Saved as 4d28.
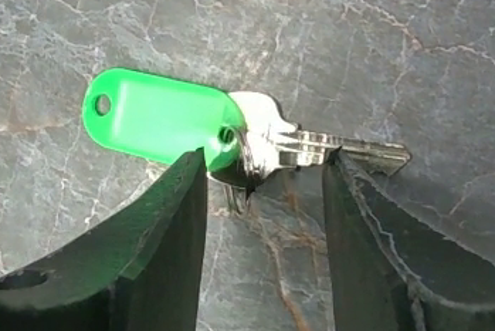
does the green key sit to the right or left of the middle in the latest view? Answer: Left.
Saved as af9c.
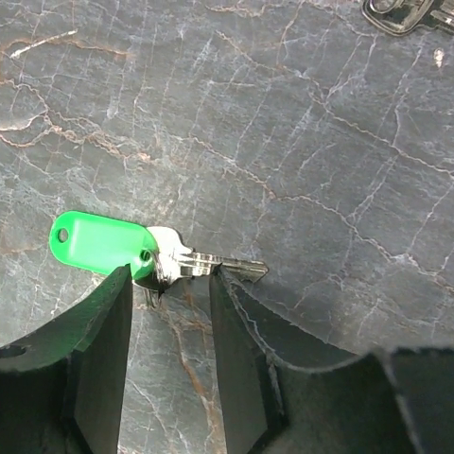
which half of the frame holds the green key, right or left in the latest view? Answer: Left.
